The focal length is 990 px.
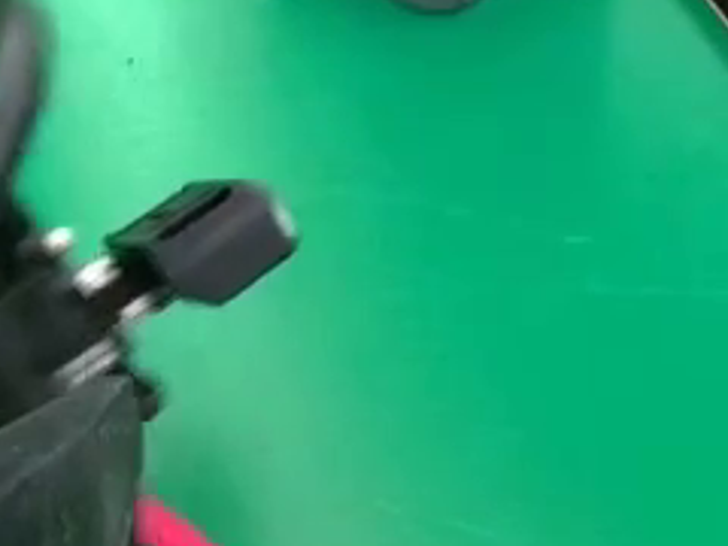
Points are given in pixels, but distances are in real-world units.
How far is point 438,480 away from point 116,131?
198 mm

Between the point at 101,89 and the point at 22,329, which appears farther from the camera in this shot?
the point at 101,89

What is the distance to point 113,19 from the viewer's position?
0.452m

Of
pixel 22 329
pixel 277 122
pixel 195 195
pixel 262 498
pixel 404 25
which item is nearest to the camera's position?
pixel 22 329

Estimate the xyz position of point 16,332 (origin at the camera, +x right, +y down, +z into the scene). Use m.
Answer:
(-0.066, 0.011, 0.187)

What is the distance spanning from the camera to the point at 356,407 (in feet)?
1.130

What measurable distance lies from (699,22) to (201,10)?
0.811 feet

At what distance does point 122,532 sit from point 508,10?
1.399 feet

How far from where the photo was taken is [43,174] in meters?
0.393

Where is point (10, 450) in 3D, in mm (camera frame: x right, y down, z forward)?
(-30, 15, 84)

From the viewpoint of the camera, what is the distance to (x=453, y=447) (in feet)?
1.114

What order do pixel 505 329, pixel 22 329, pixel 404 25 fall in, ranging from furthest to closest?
pixel 404 25, pixel 505 329, pixel 22 329

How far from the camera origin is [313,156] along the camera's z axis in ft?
1.359

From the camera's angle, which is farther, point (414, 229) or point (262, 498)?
point (414, 229)

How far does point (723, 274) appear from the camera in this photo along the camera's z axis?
0.399 m

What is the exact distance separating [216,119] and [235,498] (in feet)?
0.565

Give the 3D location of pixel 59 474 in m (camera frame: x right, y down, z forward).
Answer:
(-0.026, 0.017, 0.084)

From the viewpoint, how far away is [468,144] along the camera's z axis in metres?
0.427

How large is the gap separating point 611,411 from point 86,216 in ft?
0.691

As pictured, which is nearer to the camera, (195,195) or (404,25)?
(195,195)

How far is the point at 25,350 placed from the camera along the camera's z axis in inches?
7.41

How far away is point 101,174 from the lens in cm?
39.6

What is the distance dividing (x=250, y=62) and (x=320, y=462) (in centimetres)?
19.8
